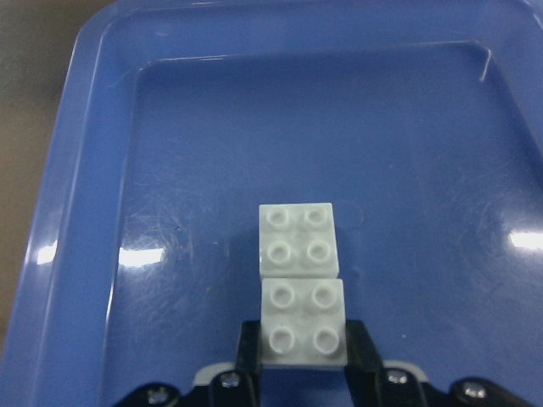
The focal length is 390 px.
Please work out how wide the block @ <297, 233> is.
Probably around 0.031 metres.

